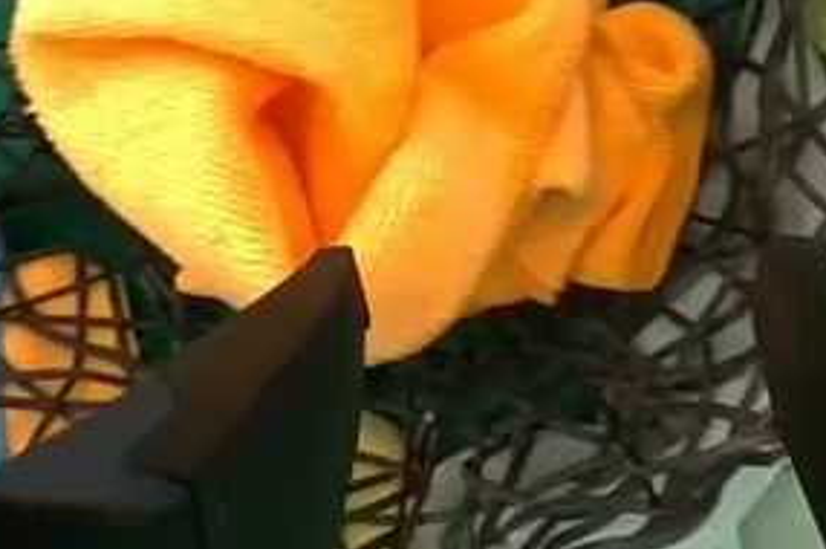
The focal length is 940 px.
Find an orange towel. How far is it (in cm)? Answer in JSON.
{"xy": [327, 33], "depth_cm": 20.0}
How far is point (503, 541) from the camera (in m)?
0.229
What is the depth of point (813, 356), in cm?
9.0
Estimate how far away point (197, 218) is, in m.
0.193
